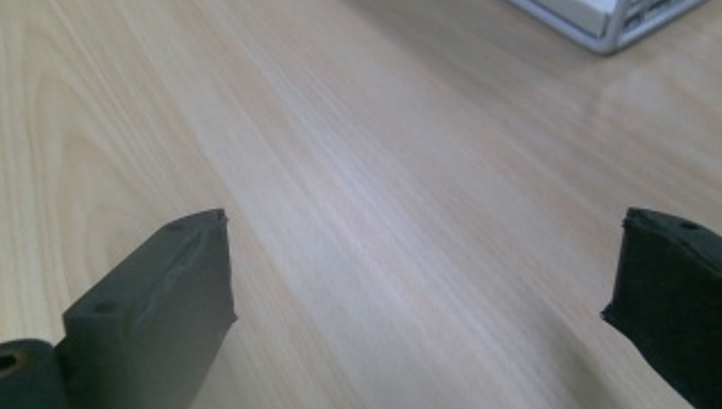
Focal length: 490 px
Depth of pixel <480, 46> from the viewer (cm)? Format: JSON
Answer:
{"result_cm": 18.4}
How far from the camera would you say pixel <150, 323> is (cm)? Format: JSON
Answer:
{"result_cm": 6.9}
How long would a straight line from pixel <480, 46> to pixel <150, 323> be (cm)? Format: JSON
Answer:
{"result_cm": 15.6}
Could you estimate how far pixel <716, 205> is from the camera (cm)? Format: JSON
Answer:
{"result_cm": 13.3}
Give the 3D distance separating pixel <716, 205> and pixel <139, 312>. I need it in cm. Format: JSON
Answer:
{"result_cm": 14.6}
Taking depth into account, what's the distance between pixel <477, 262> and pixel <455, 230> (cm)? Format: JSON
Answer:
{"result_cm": 1.2}
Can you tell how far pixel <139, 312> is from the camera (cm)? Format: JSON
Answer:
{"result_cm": 6.7}
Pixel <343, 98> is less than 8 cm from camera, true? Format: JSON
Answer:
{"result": false}
